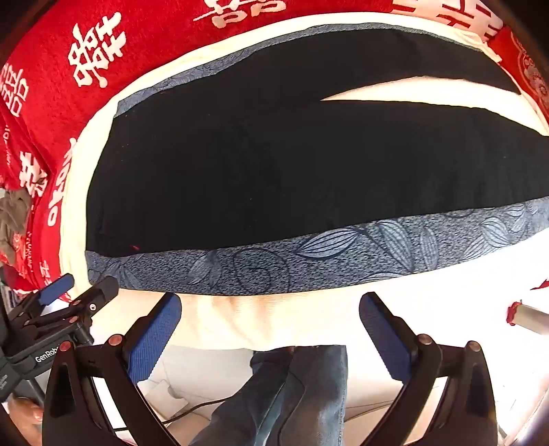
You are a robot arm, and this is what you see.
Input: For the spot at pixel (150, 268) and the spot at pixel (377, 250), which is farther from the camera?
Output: the spot at pixel (150, 268)
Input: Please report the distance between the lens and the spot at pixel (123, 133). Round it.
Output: 0.28 metres
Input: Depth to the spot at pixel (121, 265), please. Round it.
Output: 0.26 metres
